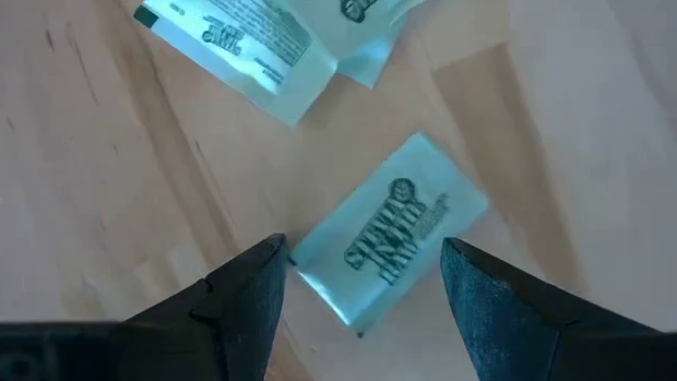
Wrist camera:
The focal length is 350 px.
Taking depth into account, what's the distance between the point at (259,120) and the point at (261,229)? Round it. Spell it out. Three centimetres
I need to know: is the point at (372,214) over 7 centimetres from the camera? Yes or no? Yes
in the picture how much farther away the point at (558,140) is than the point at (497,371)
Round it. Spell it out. Five centimetres
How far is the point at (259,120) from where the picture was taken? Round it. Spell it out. Eleven centimetres
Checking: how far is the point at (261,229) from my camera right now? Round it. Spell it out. Eleven centimetres
